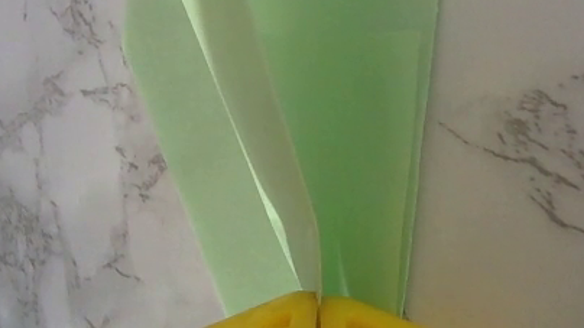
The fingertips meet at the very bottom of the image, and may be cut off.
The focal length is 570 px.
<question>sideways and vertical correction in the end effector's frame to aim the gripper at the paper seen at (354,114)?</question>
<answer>right by 0.6 centimetres, then up by 2.8 centimetres</answer>
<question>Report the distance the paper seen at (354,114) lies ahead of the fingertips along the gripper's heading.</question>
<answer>2.0 centimetres</answer>
